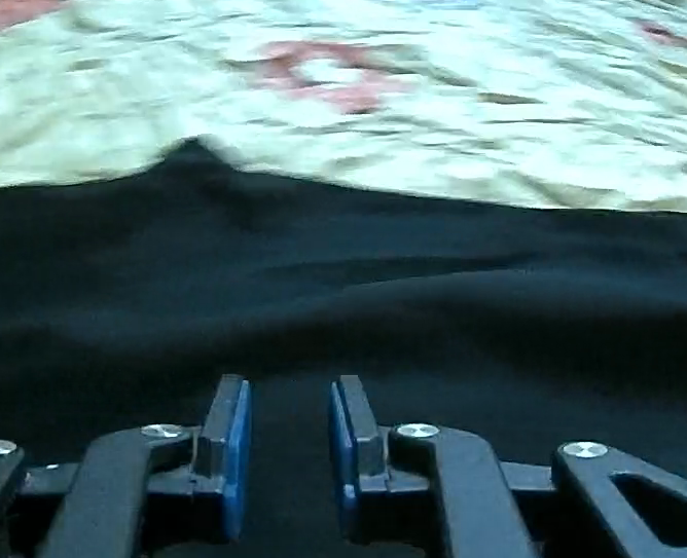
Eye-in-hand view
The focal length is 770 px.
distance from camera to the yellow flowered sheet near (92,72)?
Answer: about 372 mm
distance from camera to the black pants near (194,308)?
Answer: about 246 mm
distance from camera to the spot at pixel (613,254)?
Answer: about 337 mm
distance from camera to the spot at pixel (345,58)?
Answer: about 456 mm
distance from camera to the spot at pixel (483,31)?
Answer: about 555 mm
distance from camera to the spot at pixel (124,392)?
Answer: about 212 mm
